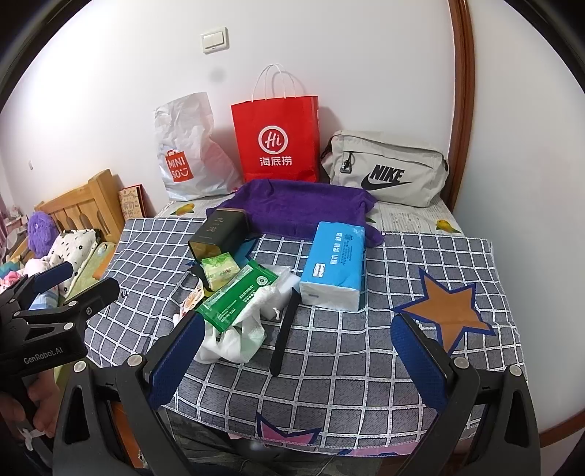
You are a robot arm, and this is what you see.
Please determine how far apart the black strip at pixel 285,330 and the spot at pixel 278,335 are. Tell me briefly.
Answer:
roughly 1.6 cm
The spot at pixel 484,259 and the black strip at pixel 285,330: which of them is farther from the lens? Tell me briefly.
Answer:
The spot at pixel 484,259 is further.
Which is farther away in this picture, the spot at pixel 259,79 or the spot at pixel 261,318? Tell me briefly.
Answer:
The spot at pixel 259,79 is further.
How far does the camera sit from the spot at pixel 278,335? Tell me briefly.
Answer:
The spot at pixel 278,335 sits about 29.9 cm away.
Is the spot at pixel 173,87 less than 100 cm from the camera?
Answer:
Yes.
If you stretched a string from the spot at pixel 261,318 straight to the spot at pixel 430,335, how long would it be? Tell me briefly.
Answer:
26.1 cm
